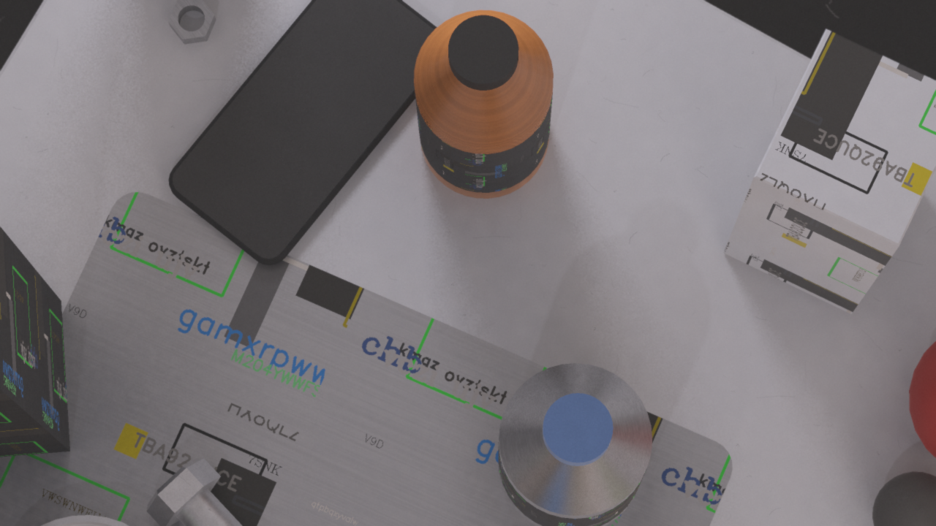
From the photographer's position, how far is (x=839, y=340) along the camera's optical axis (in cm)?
154.5

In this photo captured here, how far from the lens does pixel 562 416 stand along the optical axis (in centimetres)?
140.3

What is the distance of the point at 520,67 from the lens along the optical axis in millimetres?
1414

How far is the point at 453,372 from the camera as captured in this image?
5.066ft

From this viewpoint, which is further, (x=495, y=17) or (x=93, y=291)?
(x=93, y=291)

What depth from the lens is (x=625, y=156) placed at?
5.122ft

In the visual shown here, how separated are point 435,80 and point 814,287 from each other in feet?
0.732

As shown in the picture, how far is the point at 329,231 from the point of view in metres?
1.556

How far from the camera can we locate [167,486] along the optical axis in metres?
1.504

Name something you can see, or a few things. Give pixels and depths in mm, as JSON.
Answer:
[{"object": "nut", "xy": [198, 33], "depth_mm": 1562}, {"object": "phone", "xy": [303, 123], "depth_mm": 1556}]

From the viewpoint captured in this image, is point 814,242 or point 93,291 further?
point 93,291

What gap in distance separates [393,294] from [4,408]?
0.242 metres

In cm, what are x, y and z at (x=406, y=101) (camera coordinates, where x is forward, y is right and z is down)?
(155.8, -2.9, -7.7)

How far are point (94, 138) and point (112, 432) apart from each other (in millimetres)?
142

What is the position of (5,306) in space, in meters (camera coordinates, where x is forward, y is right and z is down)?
(1.354, -0.191, 0.018)

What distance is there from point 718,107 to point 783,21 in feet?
2.480

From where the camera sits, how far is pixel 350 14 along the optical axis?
156.5 centimetres

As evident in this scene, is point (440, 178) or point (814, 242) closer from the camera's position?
point (814, 242)
